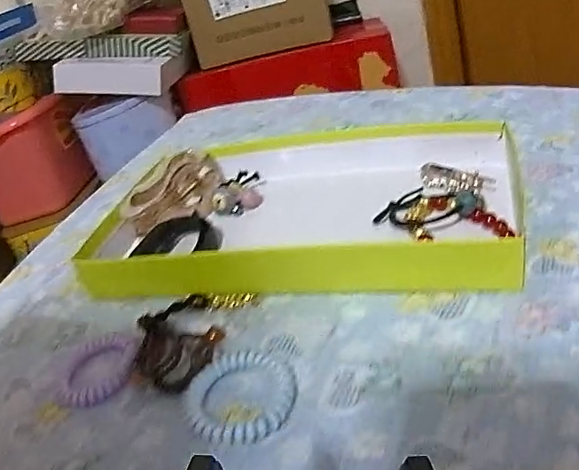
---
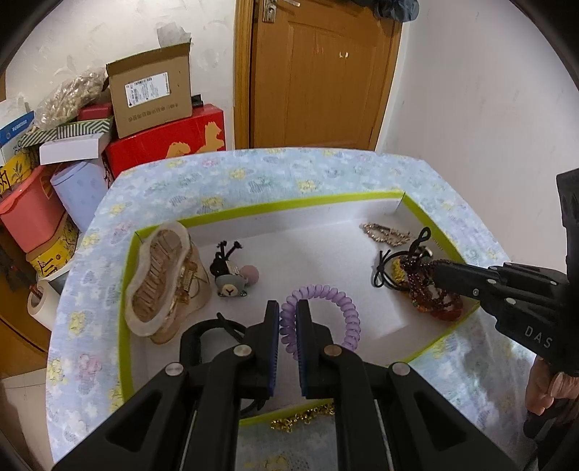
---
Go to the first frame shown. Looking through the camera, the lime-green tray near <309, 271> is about 28.8 centimetres away.
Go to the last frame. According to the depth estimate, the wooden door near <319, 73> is 73.5 centimetres from the camera.
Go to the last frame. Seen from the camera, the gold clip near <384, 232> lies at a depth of 21.0 centimetres.
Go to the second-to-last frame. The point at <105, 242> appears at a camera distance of 37.4 centimetres.
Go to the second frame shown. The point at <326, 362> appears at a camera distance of 7.4 centimetres.
